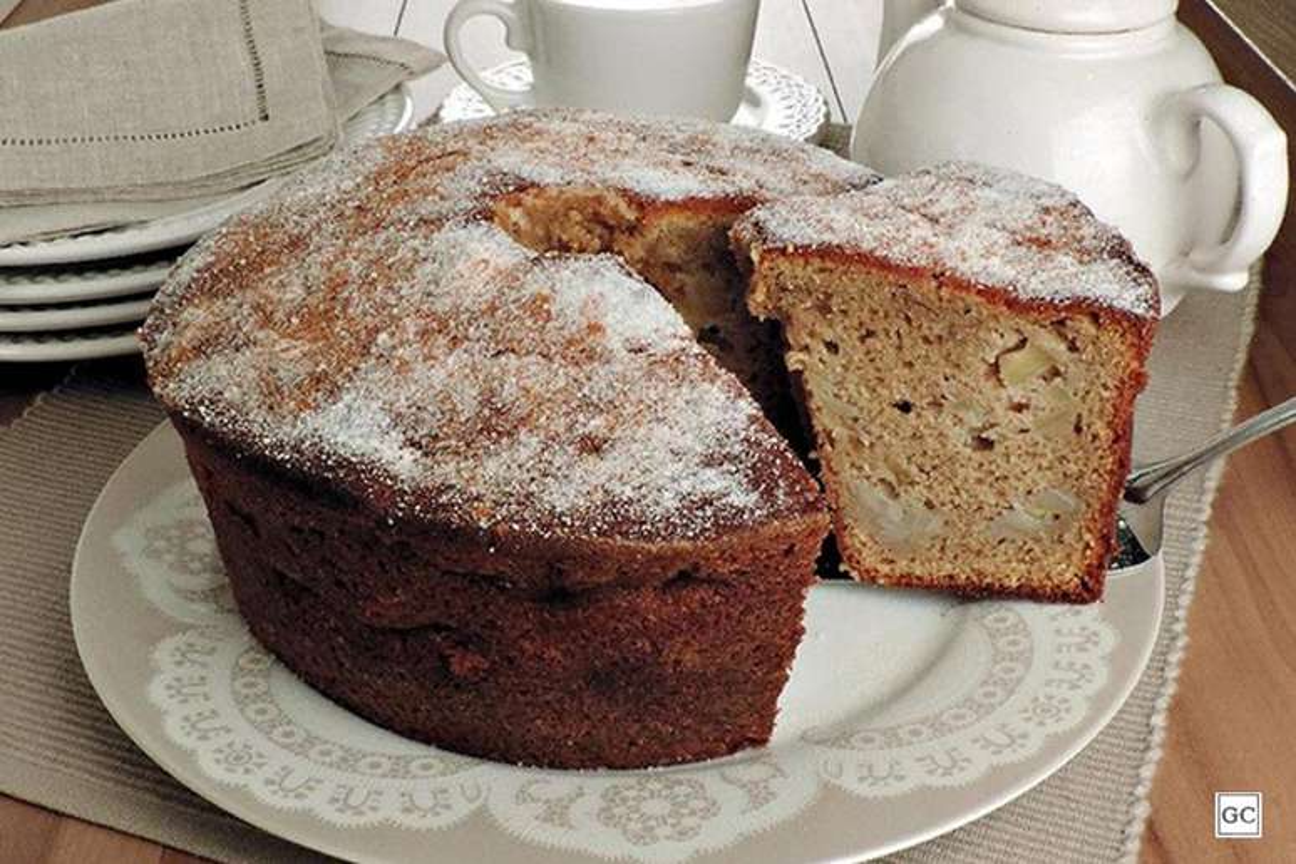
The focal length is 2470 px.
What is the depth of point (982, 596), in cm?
71.8
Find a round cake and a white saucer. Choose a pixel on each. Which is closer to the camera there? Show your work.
Round cake: pixel (508, 432), depth ~ 64.5 cm
White saucer: pixel (756, 111), depth ~ 99.4 cm
Compare the depths: 64.5 < 99.4
Closer to the camera: round cake
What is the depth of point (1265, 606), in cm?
72.9
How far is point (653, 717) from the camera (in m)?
0.66
